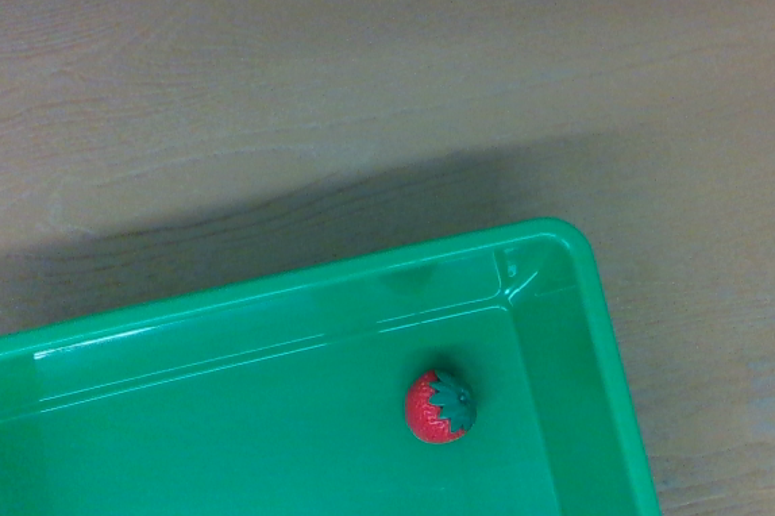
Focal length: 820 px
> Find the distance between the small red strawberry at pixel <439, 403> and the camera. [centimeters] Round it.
About 50 centimeters
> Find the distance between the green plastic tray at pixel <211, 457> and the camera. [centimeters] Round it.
About 53 centimeters
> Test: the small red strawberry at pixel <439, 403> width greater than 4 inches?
No
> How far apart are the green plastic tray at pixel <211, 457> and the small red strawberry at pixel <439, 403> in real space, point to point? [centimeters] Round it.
About 15 centimeters
